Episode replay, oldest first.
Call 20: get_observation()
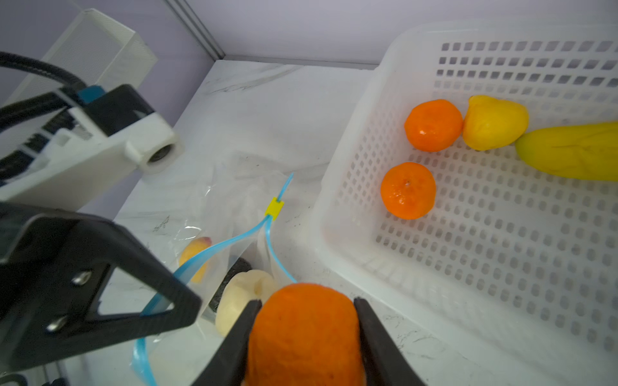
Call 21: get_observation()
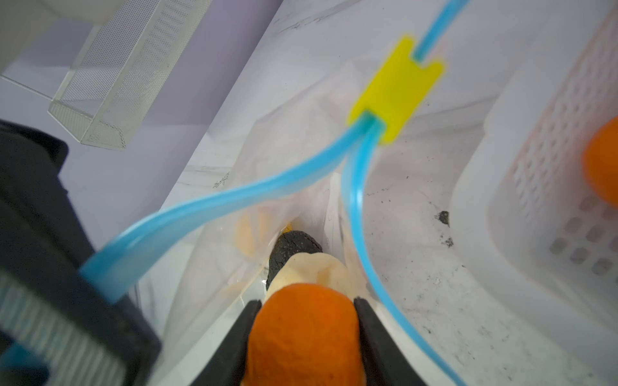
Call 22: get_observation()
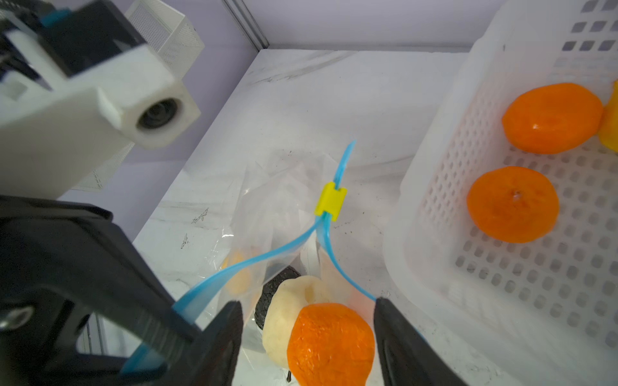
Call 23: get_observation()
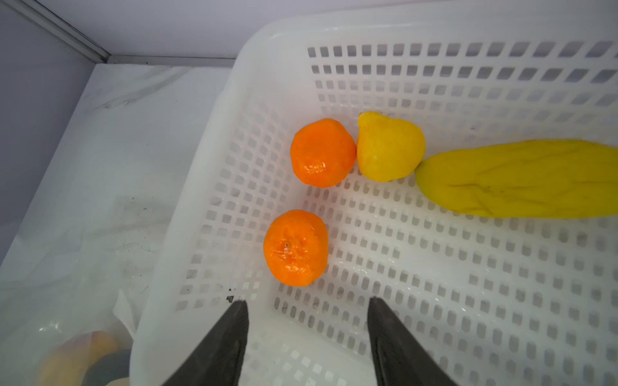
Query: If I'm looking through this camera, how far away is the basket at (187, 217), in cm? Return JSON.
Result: {"result_cm": 15.5}
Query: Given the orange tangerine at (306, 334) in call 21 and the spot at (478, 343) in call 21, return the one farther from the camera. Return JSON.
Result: {"result": "spot at (478, 343) in call 21"}
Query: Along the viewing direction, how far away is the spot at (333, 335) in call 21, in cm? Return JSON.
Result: {"result_cm": 7.4}
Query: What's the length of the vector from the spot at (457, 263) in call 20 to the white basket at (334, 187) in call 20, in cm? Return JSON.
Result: {"result_cm": 15.6}
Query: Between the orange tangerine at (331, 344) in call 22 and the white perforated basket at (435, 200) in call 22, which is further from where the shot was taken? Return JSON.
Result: {"result": "white perforated basket"}
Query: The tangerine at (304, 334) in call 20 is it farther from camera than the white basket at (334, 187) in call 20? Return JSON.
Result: {"result": false}
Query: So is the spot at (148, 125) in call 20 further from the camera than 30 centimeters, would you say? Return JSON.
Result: {"result": false}
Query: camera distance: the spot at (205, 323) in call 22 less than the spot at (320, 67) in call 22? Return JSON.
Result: {"result": true}
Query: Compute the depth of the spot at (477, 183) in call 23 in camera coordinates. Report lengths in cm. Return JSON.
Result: {"result_cm": 14.5}
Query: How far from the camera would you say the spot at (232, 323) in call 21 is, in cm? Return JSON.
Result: {"result_cm": 28.8}
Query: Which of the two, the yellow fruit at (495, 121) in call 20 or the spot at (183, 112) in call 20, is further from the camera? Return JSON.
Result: {"result": "spot at (183, 112) in call 20"}
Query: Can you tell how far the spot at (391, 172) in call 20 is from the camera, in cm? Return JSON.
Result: {"result_cm": 25.3}
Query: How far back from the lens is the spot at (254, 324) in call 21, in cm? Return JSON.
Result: {"result_cm": 7.8}
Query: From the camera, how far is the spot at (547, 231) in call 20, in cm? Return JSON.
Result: {"result_cm": 21.3}
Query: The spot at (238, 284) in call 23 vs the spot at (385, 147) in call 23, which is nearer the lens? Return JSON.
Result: {"result": "spot at (385, 147) in call 23"}
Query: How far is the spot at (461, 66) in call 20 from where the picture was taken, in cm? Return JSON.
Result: {"result_cm": 24.0}
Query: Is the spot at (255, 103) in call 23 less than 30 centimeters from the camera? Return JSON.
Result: {"result": true}
